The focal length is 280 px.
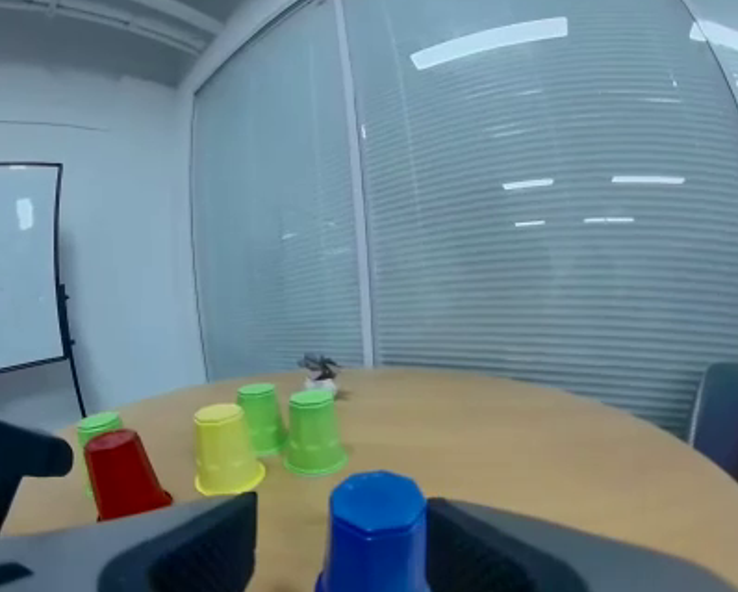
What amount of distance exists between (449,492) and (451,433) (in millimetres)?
132

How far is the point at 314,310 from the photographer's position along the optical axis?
97.9 cm

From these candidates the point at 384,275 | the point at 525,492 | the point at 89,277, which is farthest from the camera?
the point at 89,277

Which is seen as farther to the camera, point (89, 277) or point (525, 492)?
point (89, 277)

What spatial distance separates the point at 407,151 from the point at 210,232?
105.7cm

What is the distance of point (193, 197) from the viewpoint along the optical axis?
56.41 inches

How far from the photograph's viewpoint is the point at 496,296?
0.689 metres

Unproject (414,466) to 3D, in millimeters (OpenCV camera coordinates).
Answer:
(53, 178, 260)

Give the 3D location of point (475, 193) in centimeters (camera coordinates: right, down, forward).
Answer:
(27.5, -26.9, 71.9)

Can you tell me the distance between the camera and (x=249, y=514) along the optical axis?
0.236 feet

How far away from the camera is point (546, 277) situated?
0.629 m

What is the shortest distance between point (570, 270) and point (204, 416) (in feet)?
2.474

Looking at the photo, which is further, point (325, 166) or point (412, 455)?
point (325, 166)

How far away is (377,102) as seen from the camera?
0.859 m

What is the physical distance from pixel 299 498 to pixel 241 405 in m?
0.134

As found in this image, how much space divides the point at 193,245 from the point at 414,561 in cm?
172.5

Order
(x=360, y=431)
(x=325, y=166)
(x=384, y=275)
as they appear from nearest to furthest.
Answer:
(x=360, y=431) → (x=384, y=275) → (x=325, y=166)

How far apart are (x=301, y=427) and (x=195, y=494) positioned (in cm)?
12.7

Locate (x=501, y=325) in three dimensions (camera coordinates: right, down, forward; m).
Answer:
(0.334, 0.065, 0.678)

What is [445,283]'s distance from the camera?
2.482 feet

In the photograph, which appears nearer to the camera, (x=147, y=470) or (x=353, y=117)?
(x=147, y=470)

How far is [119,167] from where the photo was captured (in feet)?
4.094

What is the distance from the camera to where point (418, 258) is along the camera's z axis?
79.8 cm
